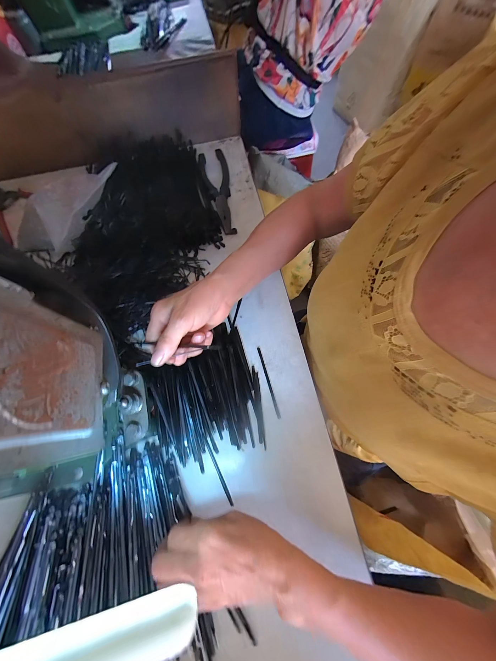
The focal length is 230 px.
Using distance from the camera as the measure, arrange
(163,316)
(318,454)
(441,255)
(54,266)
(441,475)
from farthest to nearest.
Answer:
(54,266) → (318,454) → (163,316) → (441,475) → (441,255)

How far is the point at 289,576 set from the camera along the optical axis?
0.19 m

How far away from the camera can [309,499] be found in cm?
27.0

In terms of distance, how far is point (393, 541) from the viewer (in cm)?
32.7

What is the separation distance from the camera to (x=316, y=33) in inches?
22.22

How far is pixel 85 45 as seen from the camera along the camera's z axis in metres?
0.56

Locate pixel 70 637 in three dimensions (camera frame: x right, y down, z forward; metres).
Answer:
(-0.073, 0.126, 0.092)

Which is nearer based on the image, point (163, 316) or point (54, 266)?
point (163, 316)

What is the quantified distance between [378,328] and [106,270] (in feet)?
1.21

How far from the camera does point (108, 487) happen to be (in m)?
0.26

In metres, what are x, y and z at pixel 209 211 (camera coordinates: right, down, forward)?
(-0.070, -0.210, 0.416)

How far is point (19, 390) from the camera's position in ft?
0.36

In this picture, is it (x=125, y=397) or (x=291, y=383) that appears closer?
(x=125, y=397)

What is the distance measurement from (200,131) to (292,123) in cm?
46.6

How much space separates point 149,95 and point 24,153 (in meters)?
0.25

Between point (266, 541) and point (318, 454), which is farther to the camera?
point (318, 454)

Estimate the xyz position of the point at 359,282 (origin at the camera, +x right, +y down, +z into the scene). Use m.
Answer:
(0.106, -0.045, 0.222)

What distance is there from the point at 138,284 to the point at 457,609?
493mm

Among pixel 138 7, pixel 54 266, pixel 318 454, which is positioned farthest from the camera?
pixel 138 7

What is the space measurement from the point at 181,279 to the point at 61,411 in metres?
0.28

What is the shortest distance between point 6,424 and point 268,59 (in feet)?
3.07

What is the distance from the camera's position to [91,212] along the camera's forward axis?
0.33 meters

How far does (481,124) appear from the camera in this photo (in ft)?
0.51
